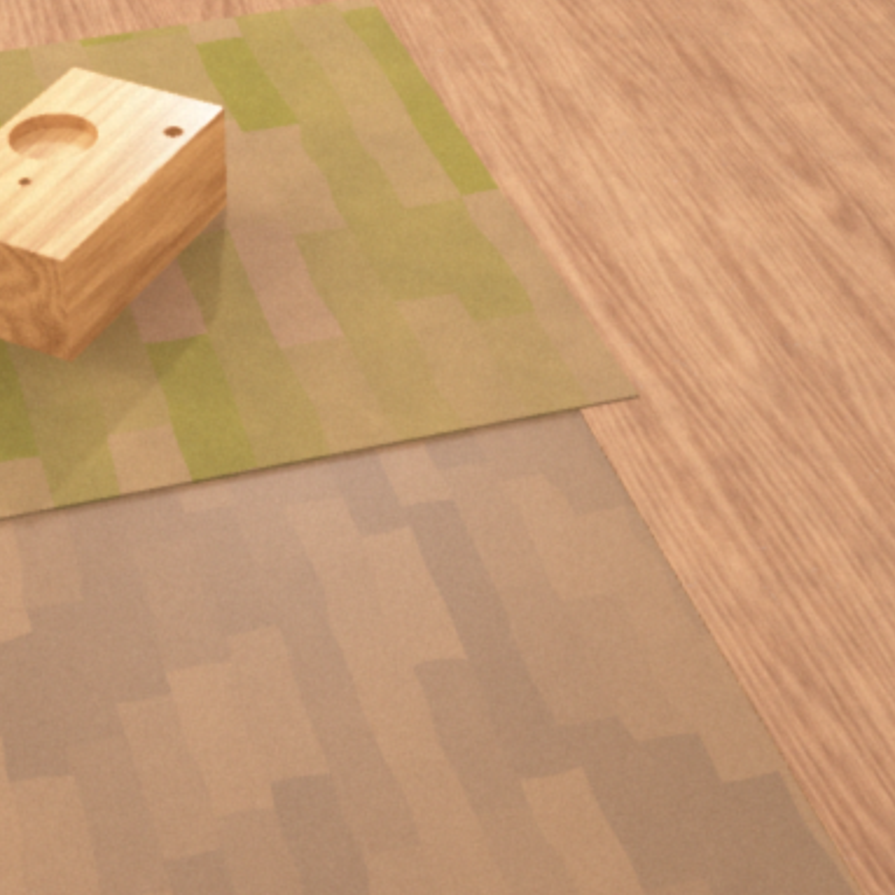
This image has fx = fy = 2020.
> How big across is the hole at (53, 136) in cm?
about 4.7 centimeters
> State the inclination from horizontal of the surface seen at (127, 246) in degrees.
about 90°
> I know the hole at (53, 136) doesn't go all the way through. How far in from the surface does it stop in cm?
about 0.9 centimeters
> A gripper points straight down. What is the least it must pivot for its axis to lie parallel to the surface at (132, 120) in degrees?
about 90°
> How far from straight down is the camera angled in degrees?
about 50°
